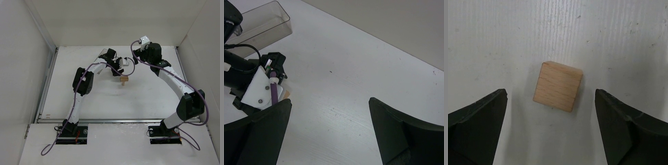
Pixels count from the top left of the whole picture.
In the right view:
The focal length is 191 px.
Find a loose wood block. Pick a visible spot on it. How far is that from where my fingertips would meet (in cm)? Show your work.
Where the fingertips would meet: pixel (549, 93), depth ≈ 14.9 cm
Loose wood block: pixel (558, 86), depth ≈ 13.5 cm
Ahead = object depth − fingertip depth = 13.5 − 14.9 = -1.4 cm
Right of the fingertips ≈ 0.7 cm
Down from the fingertips ≈ -0.7 cm
Distance = √(ahead² + right² + down²) = √((-1.4)² + 0.7² + (-0.7)²) = 1.7 cm
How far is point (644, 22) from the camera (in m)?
0.151
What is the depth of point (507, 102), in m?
0.159
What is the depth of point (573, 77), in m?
0.133
